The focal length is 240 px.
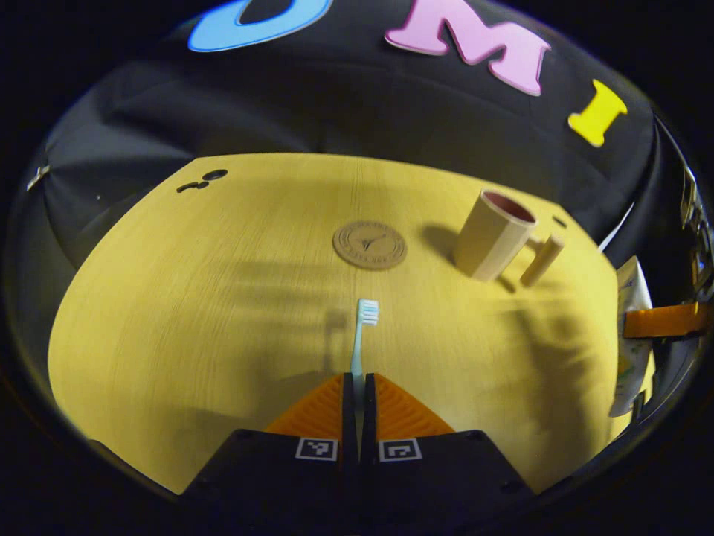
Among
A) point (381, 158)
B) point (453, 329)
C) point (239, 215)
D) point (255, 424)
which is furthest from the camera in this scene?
point (381, 158)

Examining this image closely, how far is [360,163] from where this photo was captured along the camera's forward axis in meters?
0.496

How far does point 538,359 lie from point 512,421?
0.305ft

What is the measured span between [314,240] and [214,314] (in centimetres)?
15.7

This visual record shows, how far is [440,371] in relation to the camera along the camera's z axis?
7.36 inches

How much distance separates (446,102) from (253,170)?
0.429 meters

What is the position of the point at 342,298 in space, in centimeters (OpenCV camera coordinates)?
(-1.5, 3.5, 23.8)

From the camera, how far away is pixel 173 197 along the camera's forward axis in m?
0.332

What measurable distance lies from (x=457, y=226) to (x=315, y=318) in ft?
0.913

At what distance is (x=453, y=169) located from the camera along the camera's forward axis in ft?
1.673

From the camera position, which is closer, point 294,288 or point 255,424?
point 255,424

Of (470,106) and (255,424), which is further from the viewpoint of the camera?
(470,106)

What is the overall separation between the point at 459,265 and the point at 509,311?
0.093m

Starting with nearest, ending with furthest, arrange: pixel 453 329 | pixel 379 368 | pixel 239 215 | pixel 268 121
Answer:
pixel 379 368 → pixel 453 329 → pixel 239 215 → pixel 268 121

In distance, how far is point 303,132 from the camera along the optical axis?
0.428 m

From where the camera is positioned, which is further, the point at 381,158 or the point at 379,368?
the point at 381,158

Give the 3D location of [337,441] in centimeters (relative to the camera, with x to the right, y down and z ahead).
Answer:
(-0.8, 7.3, 6.6)

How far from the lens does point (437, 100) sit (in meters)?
0.347

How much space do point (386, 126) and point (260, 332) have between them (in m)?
0.485

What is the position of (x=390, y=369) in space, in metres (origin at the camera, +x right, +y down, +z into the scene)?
(0.028, 0.098, 0.186)

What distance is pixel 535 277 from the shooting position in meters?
0.228

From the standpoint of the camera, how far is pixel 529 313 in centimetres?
24.8

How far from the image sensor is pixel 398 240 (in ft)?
1.030
